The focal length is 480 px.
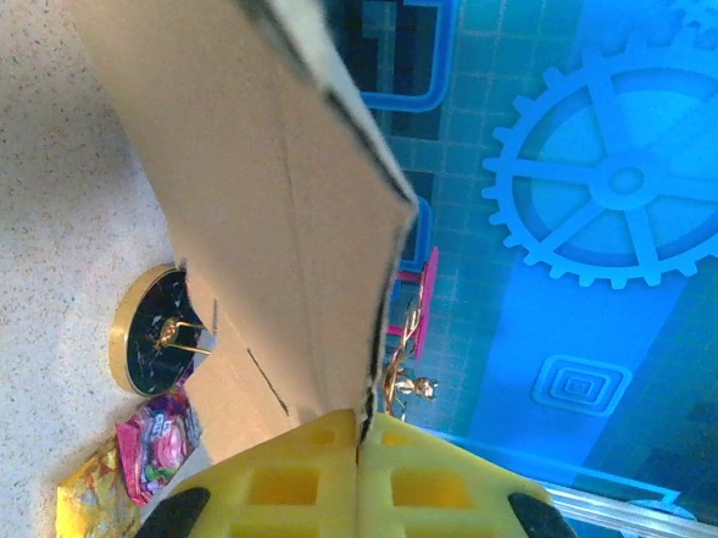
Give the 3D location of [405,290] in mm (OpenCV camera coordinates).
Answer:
(61, 29, 633)

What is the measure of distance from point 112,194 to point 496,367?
560mm

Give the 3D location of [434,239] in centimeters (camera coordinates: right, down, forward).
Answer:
(9.5, -3.7, 60.1)

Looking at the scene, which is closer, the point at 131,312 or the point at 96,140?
the point at 96,140

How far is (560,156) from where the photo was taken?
0.495 meters

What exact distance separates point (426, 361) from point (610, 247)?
1.052ft

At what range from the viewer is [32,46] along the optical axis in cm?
34.9

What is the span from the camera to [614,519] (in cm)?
83.5

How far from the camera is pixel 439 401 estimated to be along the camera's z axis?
79.9cm

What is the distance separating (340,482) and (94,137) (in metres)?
0.454

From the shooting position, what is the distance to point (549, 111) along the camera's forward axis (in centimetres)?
47.0

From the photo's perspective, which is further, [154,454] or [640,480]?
[640,480]

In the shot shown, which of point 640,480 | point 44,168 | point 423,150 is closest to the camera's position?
point 44,168

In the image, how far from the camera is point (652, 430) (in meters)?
0.705

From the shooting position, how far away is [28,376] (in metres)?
0.398

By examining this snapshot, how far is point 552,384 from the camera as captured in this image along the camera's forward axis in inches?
27.67

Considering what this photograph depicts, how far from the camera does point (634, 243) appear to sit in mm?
532

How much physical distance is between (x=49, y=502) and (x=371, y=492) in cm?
52.2

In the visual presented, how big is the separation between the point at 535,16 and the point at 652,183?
8.22 inches

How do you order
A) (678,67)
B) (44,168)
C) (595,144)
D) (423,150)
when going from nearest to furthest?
(44,168)
(678,67)
(595,144)
(423,150)

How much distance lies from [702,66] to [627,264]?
22.0 cm

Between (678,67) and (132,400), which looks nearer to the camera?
(678,67)

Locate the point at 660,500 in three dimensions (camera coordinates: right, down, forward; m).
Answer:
(0.506, 0.389, 0.800)
